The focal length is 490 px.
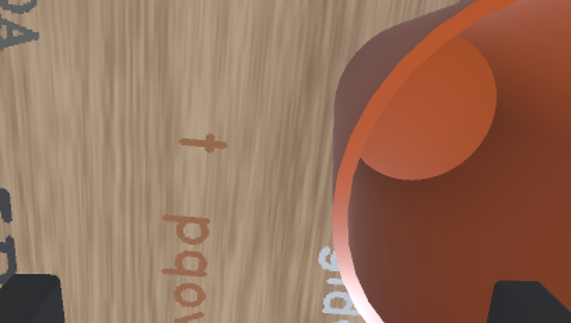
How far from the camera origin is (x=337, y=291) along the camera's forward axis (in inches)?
8.30

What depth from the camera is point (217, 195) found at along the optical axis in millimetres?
194

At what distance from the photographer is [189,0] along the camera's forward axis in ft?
0.562

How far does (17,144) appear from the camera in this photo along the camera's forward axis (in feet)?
0.605

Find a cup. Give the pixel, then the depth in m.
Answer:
[560, 161], 0.152 m

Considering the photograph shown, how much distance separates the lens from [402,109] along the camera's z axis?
0.600ft

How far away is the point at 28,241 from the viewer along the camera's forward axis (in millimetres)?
197

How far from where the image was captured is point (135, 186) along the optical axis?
0.192 meters

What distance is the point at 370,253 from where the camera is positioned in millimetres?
125
